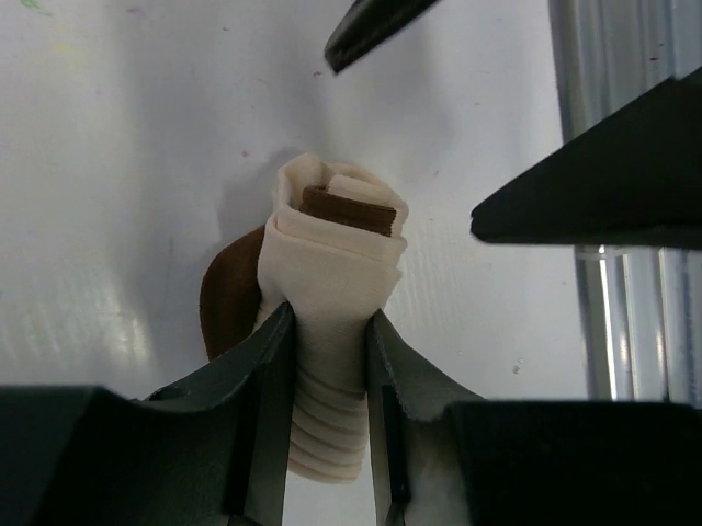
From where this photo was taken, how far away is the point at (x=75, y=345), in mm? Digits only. 142
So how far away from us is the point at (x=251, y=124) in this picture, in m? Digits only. 0.160
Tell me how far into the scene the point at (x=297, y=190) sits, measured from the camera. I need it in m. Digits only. 0.148
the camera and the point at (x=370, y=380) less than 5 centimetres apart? No.
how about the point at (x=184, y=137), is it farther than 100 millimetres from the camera Yes.
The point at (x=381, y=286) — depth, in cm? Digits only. 12.9
